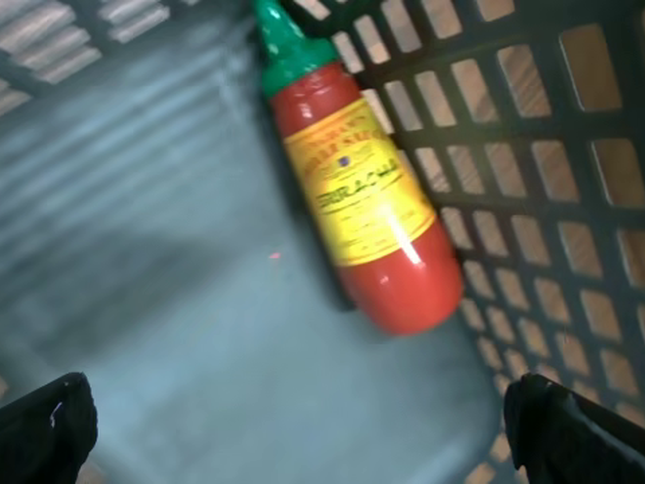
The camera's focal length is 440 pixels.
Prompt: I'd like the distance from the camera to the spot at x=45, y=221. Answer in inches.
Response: 8.3

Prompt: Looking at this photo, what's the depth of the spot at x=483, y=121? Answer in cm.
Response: 17.9

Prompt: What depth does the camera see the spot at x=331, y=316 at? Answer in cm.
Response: 27.9

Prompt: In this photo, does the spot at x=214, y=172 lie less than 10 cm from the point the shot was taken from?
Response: no

